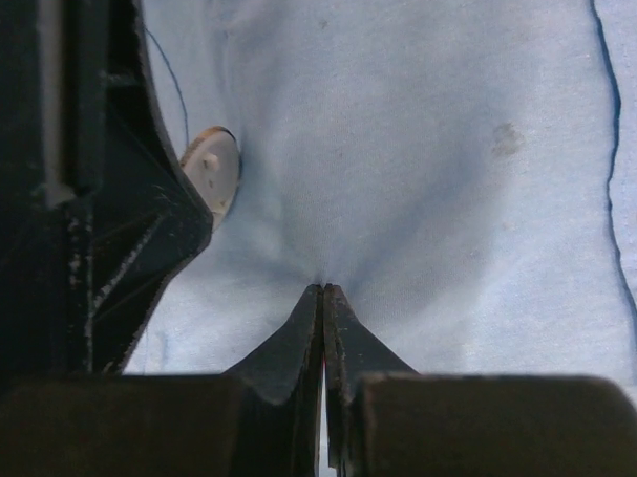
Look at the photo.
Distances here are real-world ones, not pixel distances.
straight-line distance point (614, 103) to point (480, 174): 2 in.
point (423, 285) z-depth: 7 in.
range to point (614, 103): 7 in.
